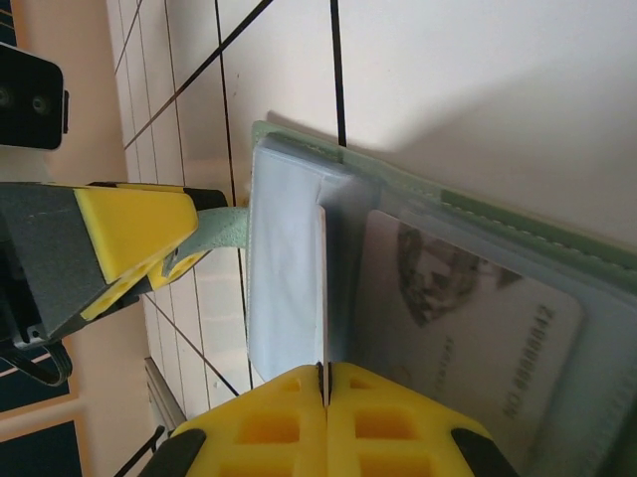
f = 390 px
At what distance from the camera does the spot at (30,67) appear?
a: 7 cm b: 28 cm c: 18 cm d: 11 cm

c

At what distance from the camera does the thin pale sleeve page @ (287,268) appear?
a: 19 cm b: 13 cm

b

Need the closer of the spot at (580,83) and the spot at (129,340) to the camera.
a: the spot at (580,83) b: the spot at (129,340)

a

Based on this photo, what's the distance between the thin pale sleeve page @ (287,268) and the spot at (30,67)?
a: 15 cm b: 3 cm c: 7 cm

a

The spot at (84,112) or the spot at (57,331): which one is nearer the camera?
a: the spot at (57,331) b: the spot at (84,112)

a

